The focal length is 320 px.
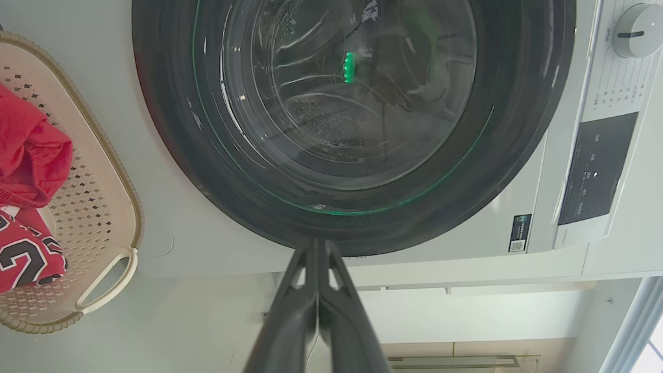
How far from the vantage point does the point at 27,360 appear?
1.243 ft

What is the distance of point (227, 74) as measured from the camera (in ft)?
1.236

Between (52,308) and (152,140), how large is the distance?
0.213 m

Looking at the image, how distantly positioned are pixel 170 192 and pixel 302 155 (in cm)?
19.5

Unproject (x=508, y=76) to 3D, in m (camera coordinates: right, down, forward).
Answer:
(0.154, -0.096, 0.284)

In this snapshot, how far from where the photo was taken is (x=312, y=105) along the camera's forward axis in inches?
16.15

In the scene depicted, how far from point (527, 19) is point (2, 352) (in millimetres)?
658

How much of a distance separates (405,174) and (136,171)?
35.7cm

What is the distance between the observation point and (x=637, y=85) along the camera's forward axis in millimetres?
291

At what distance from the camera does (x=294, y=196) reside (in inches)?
16.05

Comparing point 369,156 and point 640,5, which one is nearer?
point 640,5

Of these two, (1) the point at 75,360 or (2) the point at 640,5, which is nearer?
(2) the point at 640,5

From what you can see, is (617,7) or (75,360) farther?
(75,360)

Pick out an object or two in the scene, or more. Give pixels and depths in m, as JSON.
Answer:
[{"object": "dark control panel", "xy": [598, 165], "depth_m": 0.334}, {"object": "white knob", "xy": [640, 30], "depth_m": 0.262}]

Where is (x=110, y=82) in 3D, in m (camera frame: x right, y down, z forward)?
(-0.259, -0.122, 0.364)

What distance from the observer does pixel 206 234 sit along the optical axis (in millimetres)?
480

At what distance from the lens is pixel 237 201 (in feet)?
1.313

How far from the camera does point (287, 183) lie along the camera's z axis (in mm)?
408
